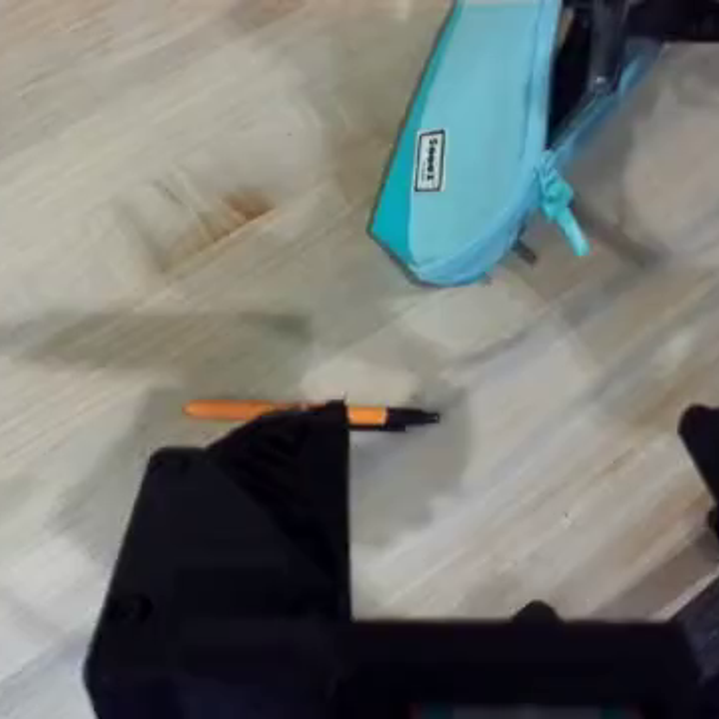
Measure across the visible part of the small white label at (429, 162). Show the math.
Actual size ≈ 3.3 cm
Endpoints: (429, 130), (429, 190)
Size in pixels = 190 - 130 = 60 px
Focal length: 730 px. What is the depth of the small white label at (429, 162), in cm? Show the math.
Depth = focal length · actual size / size in pixels = 730 · 3.3 / 60 = 40.1 cm
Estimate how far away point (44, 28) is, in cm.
38.6
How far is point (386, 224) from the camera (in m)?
0.413
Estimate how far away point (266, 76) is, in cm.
41.6
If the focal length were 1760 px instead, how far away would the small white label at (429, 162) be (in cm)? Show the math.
Depth = focal length · actual size / size in pixels = 1760 · 3.3 / 60 = 96.8 cm
